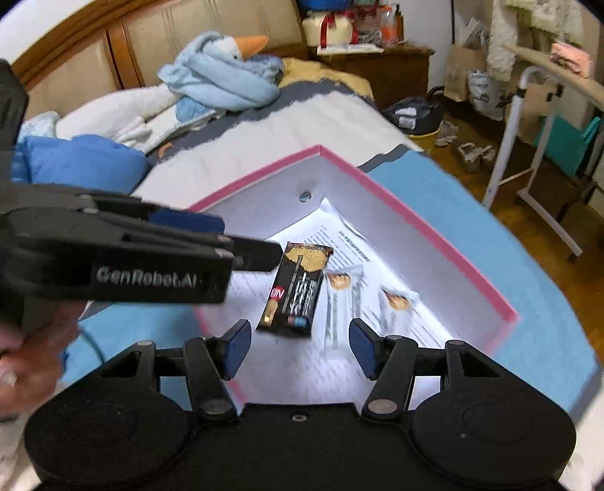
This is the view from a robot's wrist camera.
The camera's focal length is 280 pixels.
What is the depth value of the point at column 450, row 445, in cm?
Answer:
3.9 centimeters
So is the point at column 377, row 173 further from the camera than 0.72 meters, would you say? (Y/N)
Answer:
N
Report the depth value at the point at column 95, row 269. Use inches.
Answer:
2.6 inches
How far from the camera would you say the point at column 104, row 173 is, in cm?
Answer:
50.0 centimeters
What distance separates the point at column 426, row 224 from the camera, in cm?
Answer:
23.1 centimeters
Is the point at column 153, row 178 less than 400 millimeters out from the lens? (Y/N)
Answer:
N
